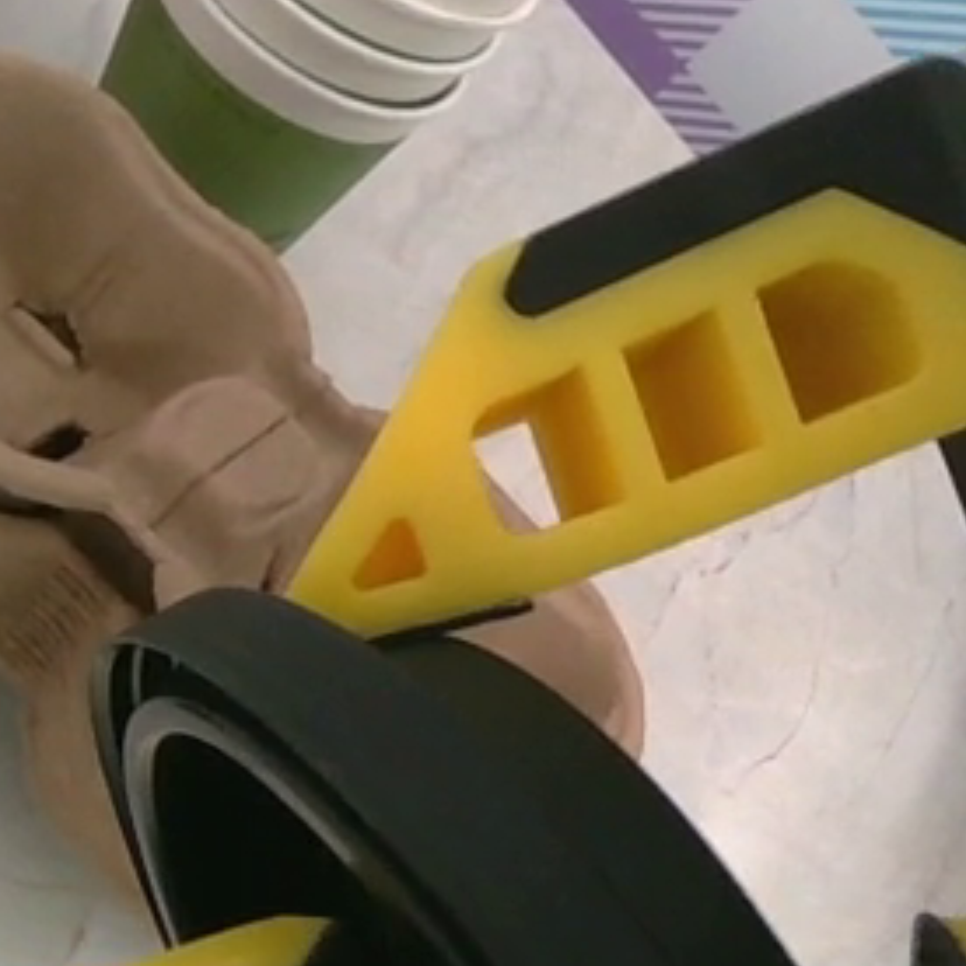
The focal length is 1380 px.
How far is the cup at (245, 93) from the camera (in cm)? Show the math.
True size ≈ 7.1 cm
Endpoints: (125, 23), (369, 165)
Size in the image = √((369 - 125)² + (165 - 23)²) = 282 px
Depth = focal length · true size / size in the image = 1380 · 7.1 / 282 = 34.7 cm
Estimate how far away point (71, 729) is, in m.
0.268
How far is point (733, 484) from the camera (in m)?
0.100
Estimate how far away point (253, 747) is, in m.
0.090
